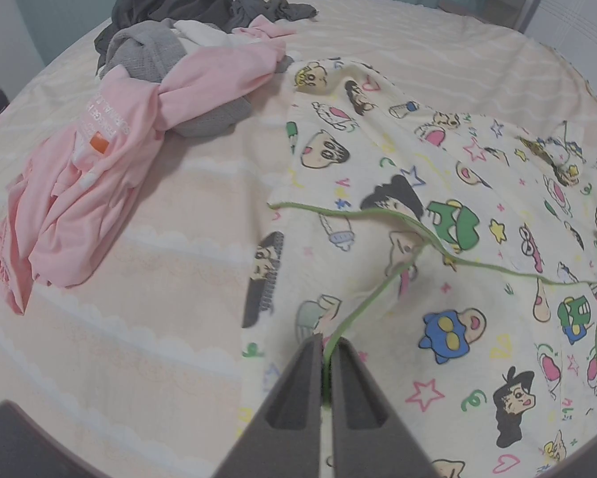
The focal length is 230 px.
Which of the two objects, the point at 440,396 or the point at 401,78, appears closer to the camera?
the point at 440,396

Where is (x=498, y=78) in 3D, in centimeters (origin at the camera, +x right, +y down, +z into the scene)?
(40.9, -32.8, 29.8)

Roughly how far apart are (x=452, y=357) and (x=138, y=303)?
23.3 cm

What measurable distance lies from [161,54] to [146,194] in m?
0.142

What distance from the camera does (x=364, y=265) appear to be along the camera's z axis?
0.158m

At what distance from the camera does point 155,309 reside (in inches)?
6.06

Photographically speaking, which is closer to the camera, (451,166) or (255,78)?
(451,166)

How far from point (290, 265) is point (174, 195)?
12.4cm

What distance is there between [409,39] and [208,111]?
19.63 inches

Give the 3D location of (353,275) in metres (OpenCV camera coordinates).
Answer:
(0.038, 0.026, 0.157)

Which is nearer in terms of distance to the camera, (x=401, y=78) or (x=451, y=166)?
(x=451, y=166)

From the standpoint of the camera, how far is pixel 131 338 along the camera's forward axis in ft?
0.473

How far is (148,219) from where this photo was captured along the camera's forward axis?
0.603 feet

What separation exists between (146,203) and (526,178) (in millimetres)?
415

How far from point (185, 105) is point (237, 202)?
102 mm

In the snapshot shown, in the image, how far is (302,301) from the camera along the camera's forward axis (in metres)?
0.150

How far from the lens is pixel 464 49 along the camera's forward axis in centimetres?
34.2

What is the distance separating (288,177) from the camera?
0.617ft

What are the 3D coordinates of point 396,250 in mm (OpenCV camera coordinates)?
(72, 9, 160)

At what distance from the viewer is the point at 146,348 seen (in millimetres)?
142

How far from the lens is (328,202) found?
6.82 inches

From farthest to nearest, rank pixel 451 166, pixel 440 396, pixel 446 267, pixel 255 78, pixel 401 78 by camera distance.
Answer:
pixel 401 78
pixel 255 78
pixel 451 166
pixel 446 267
pixel 440 396

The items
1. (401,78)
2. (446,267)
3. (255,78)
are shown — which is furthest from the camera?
(401,78)
